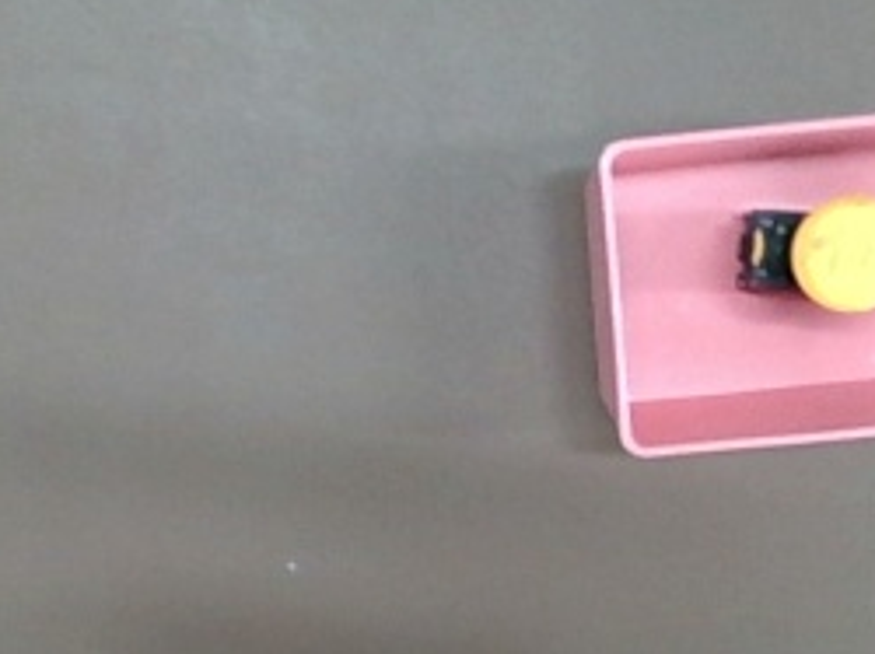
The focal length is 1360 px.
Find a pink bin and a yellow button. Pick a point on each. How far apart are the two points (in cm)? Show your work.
Pink bin: pixel (708, 365), depth ~ 53.2 cm
Yellow button: pixel (855, 243), depth ~ 44.7 cm
Difference in the image plane ~ 4.5 cm
Depth difference = 53.2 - 44.7 = 8.5 cm
Distance = sqrt(difference in the image plane**2 + depth difference**2) = sqrt(4.5**2 + 8.5**2) = 9.6 cm
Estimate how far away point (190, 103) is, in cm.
52.9
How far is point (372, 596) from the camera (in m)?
0.548
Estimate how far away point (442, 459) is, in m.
0.541
